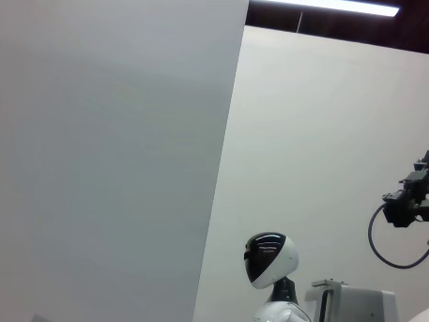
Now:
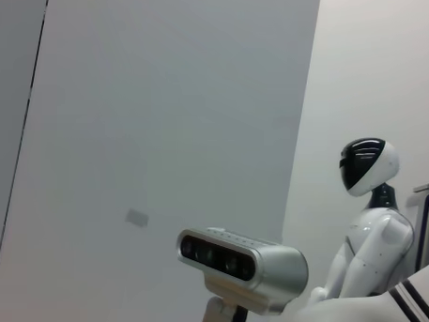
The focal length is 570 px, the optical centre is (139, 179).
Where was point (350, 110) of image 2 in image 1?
[254, 203]
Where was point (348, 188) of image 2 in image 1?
[252, 280]
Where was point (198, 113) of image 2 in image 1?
[110, 216]
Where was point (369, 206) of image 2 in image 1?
[271, 299]
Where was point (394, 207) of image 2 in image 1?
[294, 301]
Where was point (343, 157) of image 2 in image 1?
[247, 249]
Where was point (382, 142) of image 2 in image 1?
[283, 237]
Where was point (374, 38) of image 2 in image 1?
[275, 137]
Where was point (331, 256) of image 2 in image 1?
out of view
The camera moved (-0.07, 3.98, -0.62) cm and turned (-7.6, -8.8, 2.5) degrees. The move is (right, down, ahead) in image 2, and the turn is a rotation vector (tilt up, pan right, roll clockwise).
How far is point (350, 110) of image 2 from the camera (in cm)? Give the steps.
Same point in image 1: (254, 203)
Lens distortion: small
With the camera's turn undone = (254, 203) rotated by (7.6, 8.8, -2.5) degrees = (349, 119)
Disparity in y = 119 - 110 = 9 px, too small to triangulate
Estimated depth: about 264.9 cm
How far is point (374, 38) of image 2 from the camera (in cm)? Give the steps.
Same point in image 1: (275, 137)
Lens distortion: small
With the camera's turn undone = (275, 137) rotated by (7.6, 8.8, -2.5) degrees = (372, 47)
Disparity in y = 47 - 38 = 9 px, too small to triangulate
Estimated depth: about 267.3 cm
